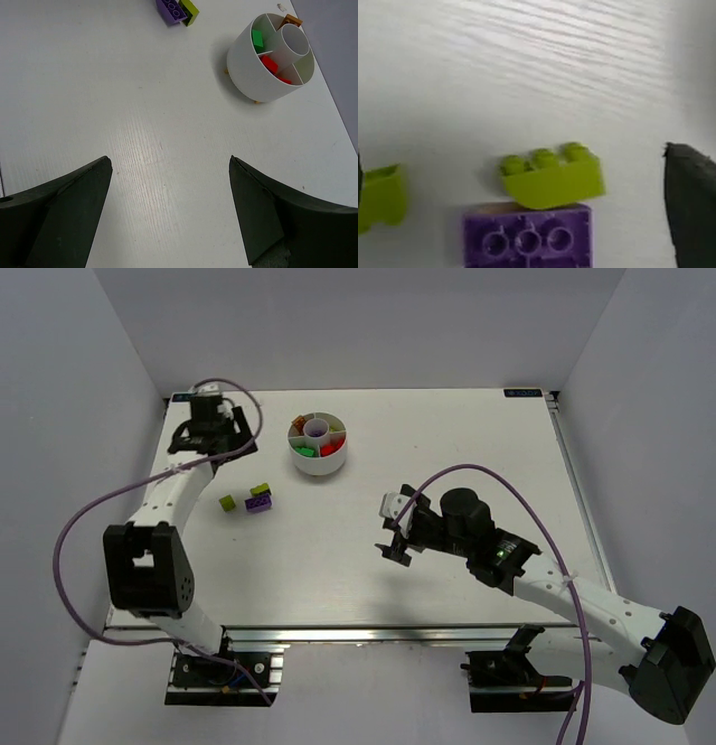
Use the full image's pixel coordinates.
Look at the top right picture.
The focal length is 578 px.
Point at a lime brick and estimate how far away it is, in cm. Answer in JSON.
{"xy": [552, 174], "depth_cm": 27.2}
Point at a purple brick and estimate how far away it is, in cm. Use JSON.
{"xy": [527, 242], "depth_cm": 28.5}
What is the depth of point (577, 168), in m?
0.27
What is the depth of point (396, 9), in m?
0.29
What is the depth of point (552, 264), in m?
0.29
